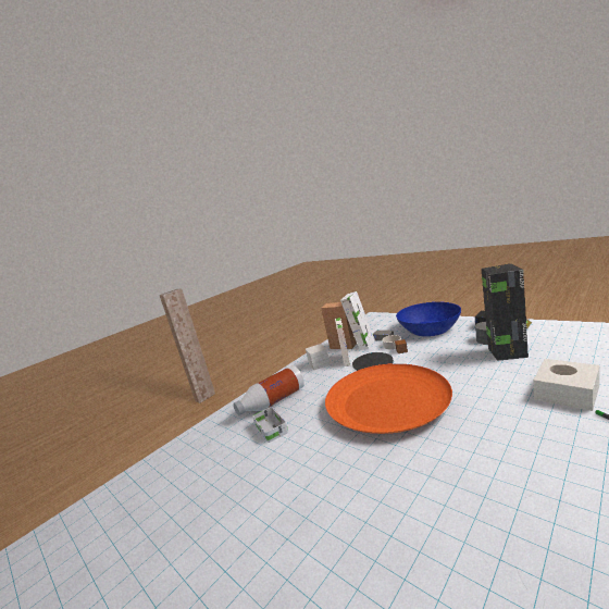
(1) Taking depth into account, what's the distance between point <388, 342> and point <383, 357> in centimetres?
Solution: 9.7 cm
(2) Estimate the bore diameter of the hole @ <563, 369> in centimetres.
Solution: 4.0 cm
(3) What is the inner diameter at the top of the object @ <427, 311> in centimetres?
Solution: 17.6 cm
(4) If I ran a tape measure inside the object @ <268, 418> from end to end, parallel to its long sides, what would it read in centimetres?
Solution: 7.6 cm
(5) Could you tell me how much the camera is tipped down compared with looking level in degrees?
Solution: 15°
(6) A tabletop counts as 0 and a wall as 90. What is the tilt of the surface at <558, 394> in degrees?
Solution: 90°
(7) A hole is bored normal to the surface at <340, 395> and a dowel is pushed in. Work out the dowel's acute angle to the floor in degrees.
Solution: 69°
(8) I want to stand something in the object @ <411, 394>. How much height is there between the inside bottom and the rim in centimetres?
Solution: 2.0 cm
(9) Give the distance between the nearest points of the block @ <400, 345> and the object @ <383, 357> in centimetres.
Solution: 2.1 cm
